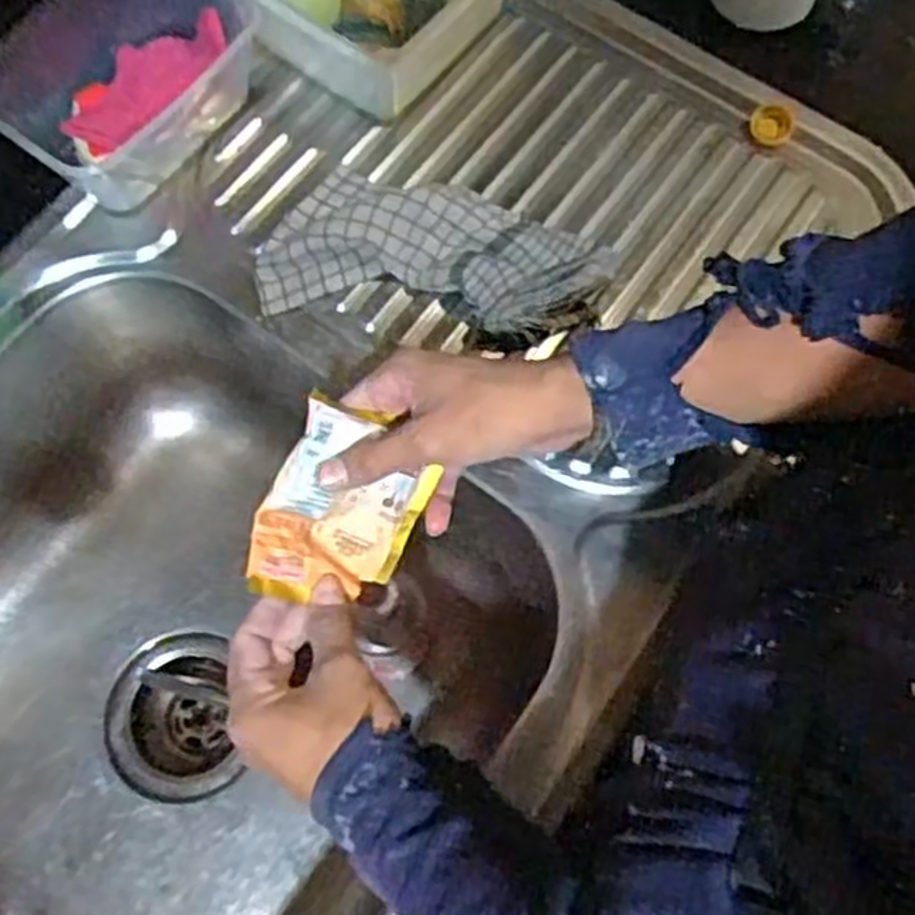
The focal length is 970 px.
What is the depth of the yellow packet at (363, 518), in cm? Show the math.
Edges: (382, 419), (295, 603)
Actual size ≈ 11.1 cm
Size in the image = sqrt((382 - 295)^2 + (603 - 419)^2) = 204 px
Depth = focal length * actual size / size in the image = 970 * 11.1 / 204 = 52.8 cm
